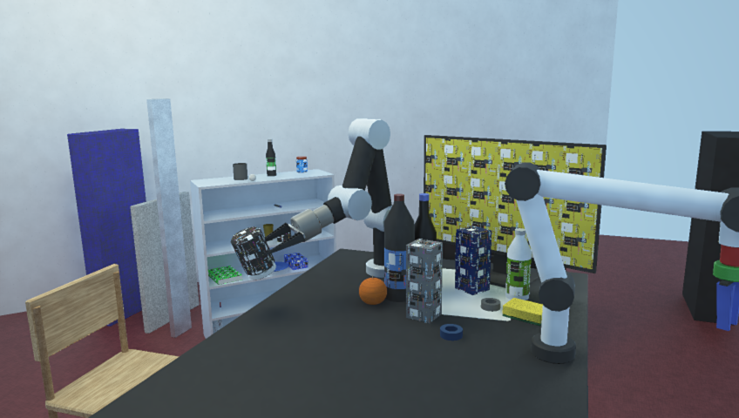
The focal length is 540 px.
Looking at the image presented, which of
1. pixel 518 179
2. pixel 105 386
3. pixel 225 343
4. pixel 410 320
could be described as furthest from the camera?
pixel 105 386

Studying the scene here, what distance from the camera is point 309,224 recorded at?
1.524m

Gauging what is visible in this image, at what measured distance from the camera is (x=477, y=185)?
69.56 inches

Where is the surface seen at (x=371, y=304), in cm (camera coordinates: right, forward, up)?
(0.6, 155.1, -27.3)

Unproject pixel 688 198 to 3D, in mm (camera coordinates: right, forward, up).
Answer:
(633, 1076, 20)

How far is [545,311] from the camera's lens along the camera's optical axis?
1235 mm

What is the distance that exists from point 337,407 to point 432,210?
3.152ft

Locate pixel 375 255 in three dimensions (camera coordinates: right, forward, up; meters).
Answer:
(0.019, 1.806, -0.155)

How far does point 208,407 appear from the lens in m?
1.074

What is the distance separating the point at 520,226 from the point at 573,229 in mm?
165

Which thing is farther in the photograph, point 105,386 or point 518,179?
point 105,386

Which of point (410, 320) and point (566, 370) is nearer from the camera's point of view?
point (566, 370)

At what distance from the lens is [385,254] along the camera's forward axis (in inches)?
62.22

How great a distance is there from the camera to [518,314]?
144.4cm

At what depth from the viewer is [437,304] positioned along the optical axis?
1.465m

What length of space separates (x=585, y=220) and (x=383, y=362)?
2.439 ft

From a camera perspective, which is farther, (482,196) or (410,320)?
(482,196)

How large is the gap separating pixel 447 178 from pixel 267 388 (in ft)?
3.190

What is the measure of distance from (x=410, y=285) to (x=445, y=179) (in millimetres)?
521

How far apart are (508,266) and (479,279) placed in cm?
10.0

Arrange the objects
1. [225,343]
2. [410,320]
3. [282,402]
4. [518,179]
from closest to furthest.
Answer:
1. [282,402]
2. [518,179]
3. [225,343]
4. [410,320]

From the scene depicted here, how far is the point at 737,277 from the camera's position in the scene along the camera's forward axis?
1.067 meters

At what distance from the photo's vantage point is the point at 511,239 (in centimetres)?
172.5
